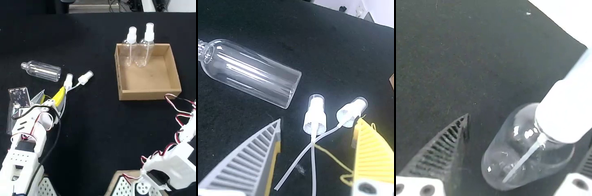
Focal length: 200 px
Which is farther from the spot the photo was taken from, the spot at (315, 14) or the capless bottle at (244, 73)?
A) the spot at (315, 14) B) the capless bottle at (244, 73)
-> A
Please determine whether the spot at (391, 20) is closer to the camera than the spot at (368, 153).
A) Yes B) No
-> B
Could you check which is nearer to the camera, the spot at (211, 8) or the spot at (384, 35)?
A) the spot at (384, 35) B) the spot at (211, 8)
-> B
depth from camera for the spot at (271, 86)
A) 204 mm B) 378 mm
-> A
